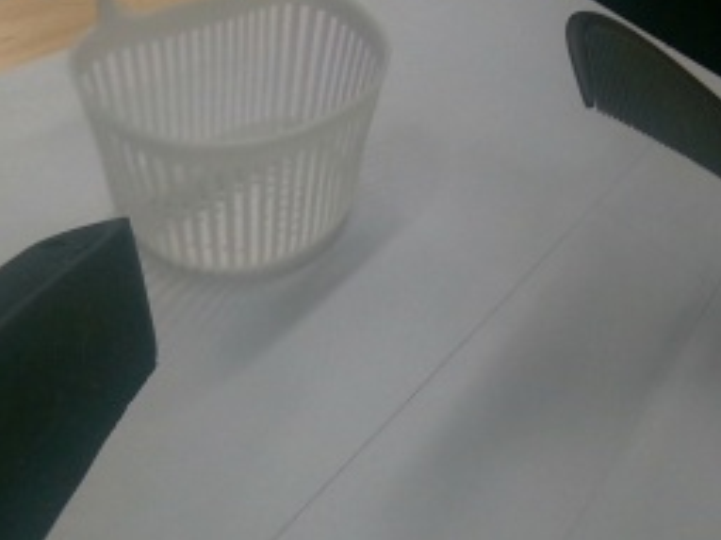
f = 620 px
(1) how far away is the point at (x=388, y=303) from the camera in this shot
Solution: Its depth is about 0.317m.
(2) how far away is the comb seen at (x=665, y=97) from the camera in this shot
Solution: Its depth is about 0.222m.
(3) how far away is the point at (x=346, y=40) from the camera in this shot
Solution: Its depth is about 0.319m.
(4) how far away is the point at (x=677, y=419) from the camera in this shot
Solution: Its depth is about 0.300m.
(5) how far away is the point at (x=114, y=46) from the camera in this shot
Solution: Its depth is about 0.270m.
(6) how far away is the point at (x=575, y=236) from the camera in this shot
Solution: Its depth is about 0.370m.
